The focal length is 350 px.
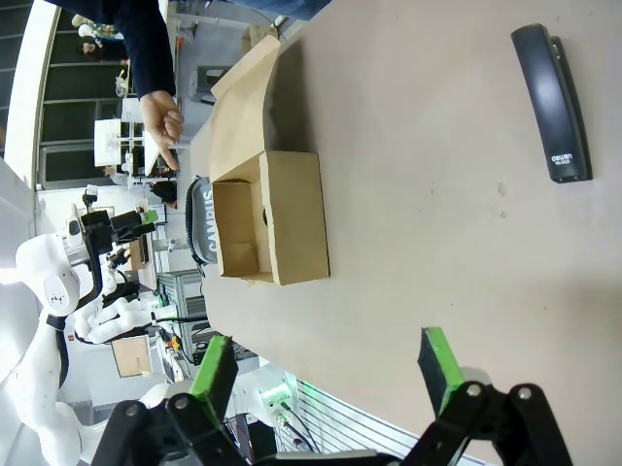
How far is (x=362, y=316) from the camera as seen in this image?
449 mm

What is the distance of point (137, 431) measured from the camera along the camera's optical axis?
81 mm

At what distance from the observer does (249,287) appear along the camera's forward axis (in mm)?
759

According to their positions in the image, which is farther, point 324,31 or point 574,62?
point 324,31

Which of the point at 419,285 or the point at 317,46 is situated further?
the point at 317,46

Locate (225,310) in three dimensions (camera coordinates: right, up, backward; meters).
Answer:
(-0.233, -0.193, -0.913)

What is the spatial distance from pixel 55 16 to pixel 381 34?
6971 mm

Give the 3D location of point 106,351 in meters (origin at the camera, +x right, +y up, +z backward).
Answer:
(-3.284, -1.806, -4.718)

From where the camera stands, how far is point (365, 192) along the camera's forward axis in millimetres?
423

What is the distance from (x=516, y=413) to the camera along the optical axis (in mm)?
81

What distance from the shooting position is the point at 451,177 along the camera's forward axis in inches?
12.47

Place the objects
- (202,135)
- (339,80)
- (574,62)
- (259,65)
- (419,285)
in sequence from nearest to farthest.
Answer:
(574,62), (419,285), (339,80), (259,65), (202,135)

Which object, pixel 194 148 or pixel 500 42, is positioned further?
pixel 194 148

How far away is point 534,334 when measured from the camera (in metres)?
0.256

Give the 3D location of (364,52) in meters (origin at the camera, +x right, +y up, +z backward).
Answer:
(0.066, 0.233, -0.391)

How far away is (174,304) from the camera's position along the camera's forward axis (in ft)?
7.511

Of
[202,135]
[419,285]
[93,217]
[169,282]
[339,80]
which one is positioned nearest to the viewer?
[419,285]

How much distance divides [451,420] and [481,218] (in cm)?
25.3

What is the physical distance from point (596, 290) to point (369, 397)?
335 mm

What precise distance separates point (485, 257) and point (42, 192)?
20.373 feet

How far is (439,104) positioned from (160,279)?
8.358 ft

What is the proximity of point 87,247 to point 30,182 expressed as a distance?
5417mm

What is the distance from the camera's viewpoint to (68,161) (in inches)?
185.94
